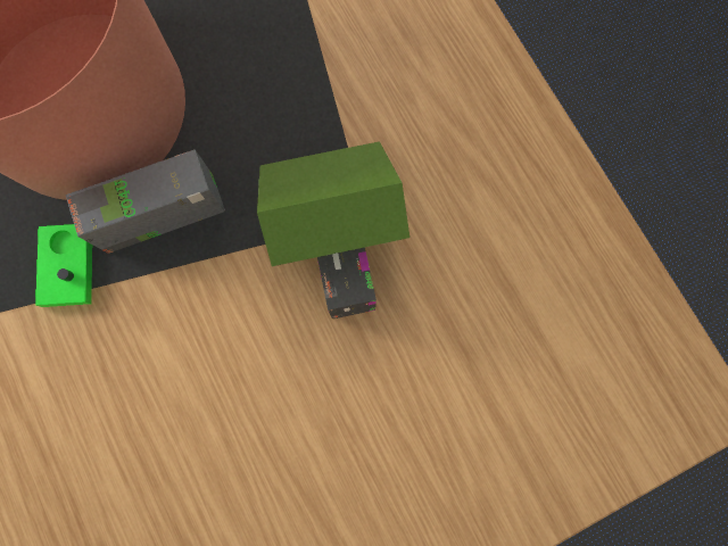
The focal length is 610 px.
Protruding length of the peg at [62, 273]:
11 millimeters
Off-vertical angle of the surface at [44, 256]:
90°
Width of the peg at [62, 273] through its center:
10 millimeters
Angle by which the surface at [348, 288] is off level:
0°
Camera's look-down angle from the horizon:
79°
